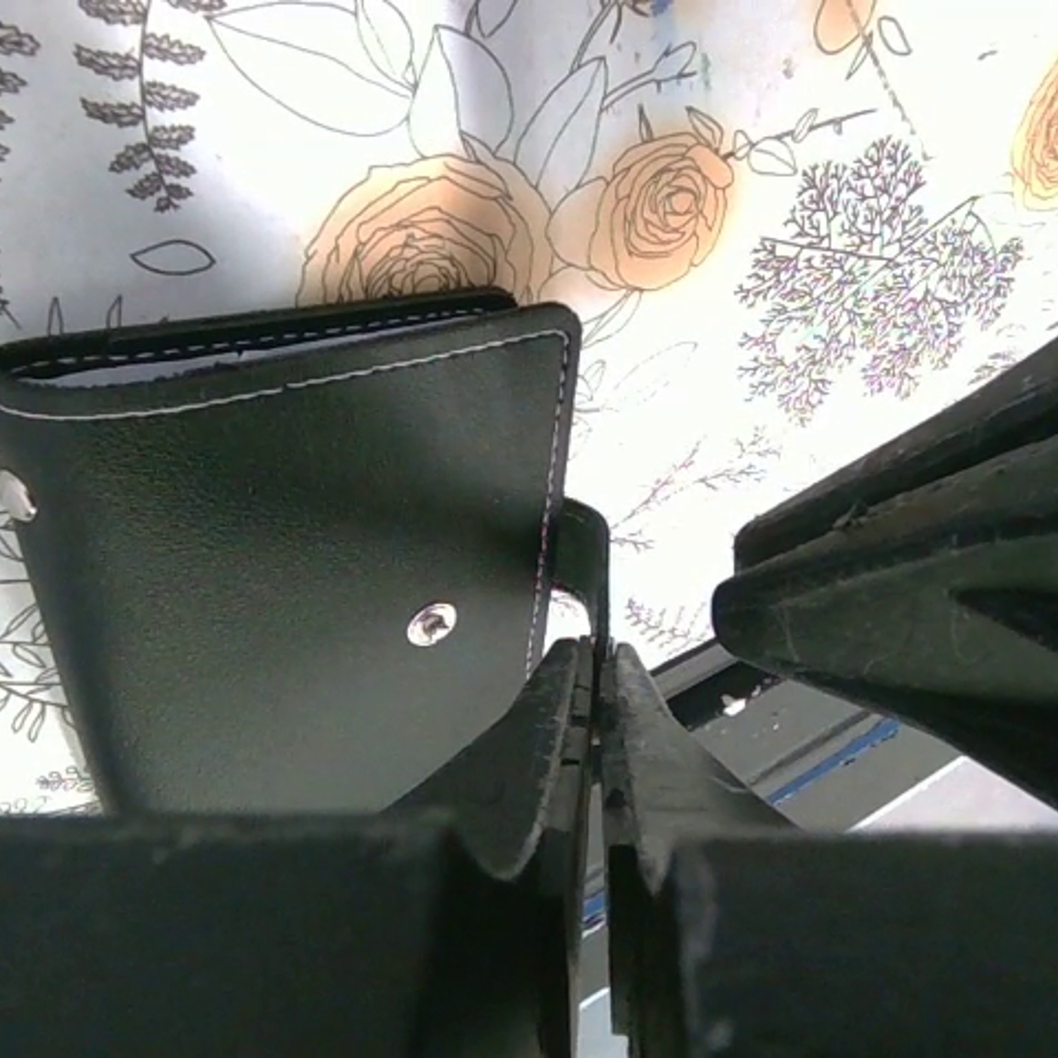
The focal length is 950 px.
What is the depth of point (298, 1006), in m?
0.03
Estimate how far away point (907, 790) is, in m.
0.37
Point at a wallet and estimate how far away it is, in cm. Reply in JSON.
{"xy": [281, 472], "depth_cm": 12.3}
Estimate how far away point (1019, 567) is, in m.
0.09
